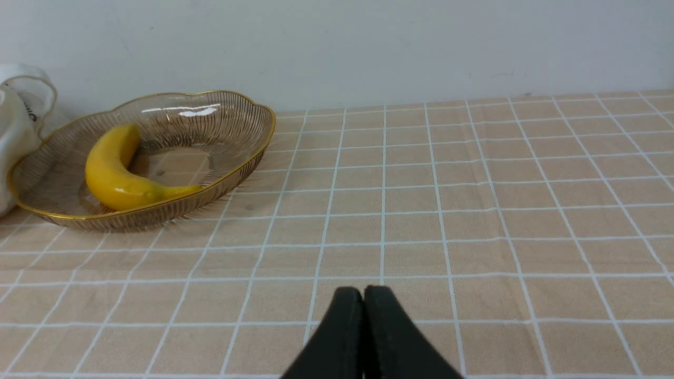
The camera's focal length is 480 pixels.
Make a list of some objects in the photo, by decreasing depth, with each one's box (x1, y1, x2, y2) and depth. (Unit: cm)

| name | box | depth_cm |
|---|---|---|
| brown glass bowl | [8, 91, 276, 231] | 54.4 |
| white plastic jug | [0, 64, 67, 217] | 48.7 |
| yellow banana | [85, 124, 201, 211] | 42.7 |

